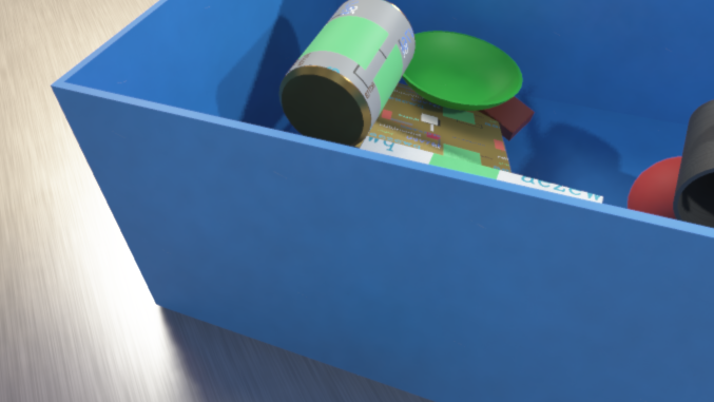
How much farther from the camera is the bowl at (461, 71) than the can at (348, 72)? Roughly is fine. Answer in a sentence.
Answer: Behind the can at (348, 72), at a greater camera distance, sits the bowl at (461, 71), by 209 mm.
What's the camera's distance to pixel (189, 102)? Roughly is fine. Answer in a sentence.
Answer: In this image, the depth of pixel (189, 102) is roughly 467 mm.
Estimate how far from the lens pixel (616, 338) is. Roughly is fine. Answer in a sentence.
Answer: The depth at pixel (616, 338) is 308 mm.
How far is the bowl at (461, 71) from the can at (348, 72)? Roughly is fine. Answer in a sentence.
Answer: As the crow flies, the bowl at (461, 71) to the can at (348, 72) is 243 mm.
